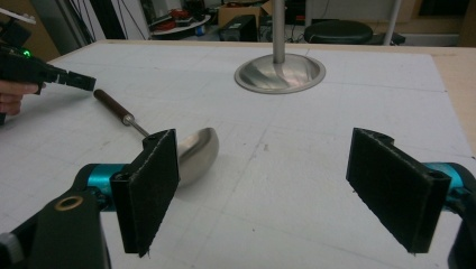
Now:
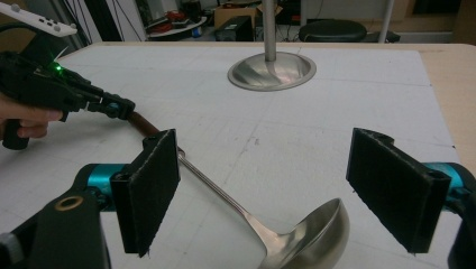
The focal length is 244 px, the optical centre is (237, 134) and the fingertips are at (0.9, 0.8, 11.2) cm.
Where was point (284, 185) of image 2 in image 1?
[295, 195]
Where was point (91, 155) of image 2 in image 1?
[94, 157]
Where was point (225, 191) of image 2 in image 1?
[233, 199]
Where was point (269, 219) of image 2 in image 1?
[281, 231]
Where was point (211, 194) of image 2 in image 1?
[220, 203]
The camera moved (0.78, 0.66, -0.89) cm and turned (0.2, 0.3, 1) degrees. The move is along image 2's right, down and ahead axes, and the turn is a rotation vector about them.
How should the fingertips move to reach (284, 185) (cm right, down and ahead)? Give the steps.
Match in image 1: (295, 195)
Lens distortion: small
Without the rotation = (295, 195) rotated by (-0.2, -0.3, -1) degrees = (295, 195)
Disparity in x = 295 - 284 = 11 px
Pixels from centre = 295 - 237 = 58 px
Depth = (focal length * move right - pixels from centre * move ahead) / disparity = (244 * 0.78 - 58 * (-0.89)) / 11 = (190.32 - (-51.62)) / 11 = 241.94 / 11 = 22.0 cm
Right of the camera = (x - centre x) * depth / focal length = (284 - 237) * 22.0 / 244 = 4.2 cm
Down from the camera = (y - centre y) * depth / focal length = (185 - 134) * 22.0 / 244 = 4.6 cm
From the fingertips = (right, down, depth) - fingertips = (4.2, 4.6, 22.0) - (0.9, 0.8, 11.2) = (3.3, 3.8, 10.8) cm
Between the fingers? no
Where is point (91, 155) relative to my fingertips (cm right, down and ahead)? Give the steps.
Match in image 1: (94, 157)
Lens distortion: small
Without the rotation = (94, 157) rotated by (-0.2, -0.3, -1) degrees = (93, 160)
Disparity in y = 160 - 155 = 5 px, too small to triangulate
Estimated depth: about 29.3 cm
Right of the camera: about -17.7 cm
Down from the camera: about 2.5 cm
From the fingertips = (right, down, depth) - fingertips = (-17.7, 2.5, 29.3) - (0.9, 0.8, 11.2) = (-18.6, 1.7, 18.1) cm
Between the fingers? no
